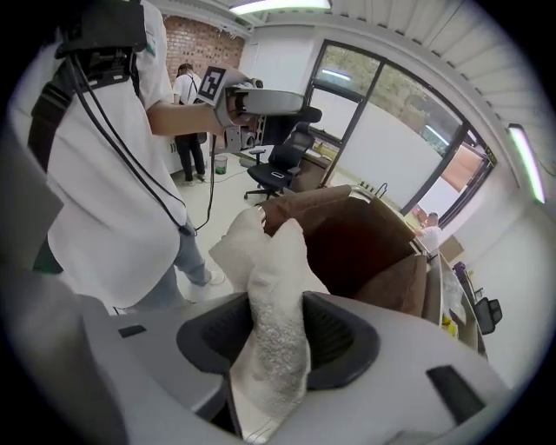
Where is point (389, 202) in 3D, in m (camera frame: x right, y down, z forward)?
(2.303, -0.399, 2.224)

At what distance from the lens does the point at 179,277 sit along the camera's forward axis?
3.261 ft

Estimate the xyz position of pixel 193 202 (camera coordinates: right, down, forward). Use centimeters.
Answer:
(-128.3, -29.0, 175.9)

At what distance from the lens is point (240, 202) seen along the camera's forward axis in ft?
6.544

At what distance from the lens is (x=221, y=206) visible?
1.840m

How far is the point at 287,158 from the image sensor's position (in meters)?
1.768

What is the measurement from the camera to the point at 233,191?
2127 mm

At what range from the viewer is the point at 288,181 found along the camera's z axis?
1.690 meters

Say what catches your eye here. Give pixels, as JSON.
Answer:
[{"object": "cloth", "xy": [275, 296]}, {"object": "brown bag", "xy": [356, 239]}]

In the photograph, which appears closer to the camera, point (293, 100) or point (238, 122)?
point (293, 100)

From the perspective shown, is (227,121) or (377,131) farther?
(377,131)

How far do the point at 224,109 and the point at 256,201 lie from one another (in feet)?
6.453

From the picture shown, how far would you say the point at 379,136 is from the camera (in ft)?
5.528

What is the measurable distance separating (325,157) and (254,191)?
4.134 ft

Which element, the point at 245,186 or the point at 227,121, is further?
the point at 245,186

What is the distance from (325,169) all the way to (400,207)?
1.919m

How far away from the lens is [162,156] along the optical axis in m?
1.651

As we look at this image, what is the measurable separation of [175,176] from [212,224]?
148.8 cm
